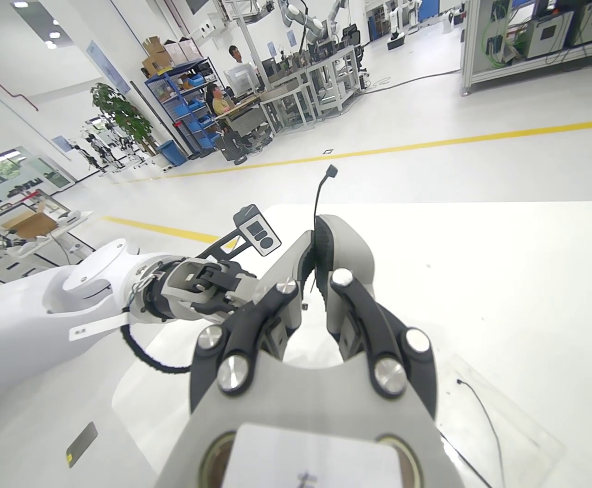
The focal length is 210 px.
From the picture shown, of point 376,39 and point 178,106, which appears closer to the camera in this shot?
point 178,106

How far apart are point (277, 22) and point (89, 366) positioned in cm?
543.3

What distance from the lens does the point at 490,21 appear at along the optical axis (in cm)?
208.1

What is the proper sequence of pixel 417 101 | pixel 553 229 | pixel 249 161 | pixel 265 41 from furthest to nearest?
pixel 265 41
pixel 249 161
pixel 417 101
pixel 553 229

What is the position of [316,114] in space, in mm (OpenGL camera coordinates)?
(53, 2178, -3934)

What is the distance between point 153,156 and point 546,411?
656.7cm

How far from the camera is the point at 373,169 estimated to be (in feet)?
6.599

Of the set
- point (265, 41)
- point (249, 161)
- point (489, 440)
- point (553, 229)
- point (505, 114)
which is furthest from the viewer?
point (265, 41)

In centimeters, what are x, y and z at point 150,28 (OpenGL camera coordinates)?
(-318.8, 389.8, -401.1)

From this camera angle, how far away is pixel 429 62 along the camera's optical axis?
386.1 cm

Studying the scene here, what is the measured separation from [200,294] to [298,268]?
15.6 centimetres

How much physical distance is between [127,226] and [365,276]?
4.140 meters

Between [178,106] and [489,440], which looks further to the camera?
[178,106]

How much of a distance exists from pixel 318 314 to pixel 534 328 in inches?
11.64

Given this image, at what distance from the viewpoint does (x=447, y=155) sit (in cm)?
175.2

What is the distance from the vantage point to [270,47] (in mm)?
3978

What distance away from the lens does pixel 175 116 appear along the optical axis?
4.391 meters

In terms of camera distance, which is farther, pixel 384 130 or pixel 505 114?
pixel 384 130

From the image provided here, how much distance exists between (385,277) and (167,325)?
0.509 metres

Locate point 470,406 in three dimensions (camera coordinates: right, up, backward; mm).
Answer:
(176, -200, -232)

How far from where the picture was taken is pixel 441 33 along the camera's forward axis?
4.511 m

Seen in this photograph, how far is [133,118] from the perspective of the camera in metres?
4.326

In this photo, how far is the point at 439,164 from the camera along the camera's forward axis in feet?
5.610
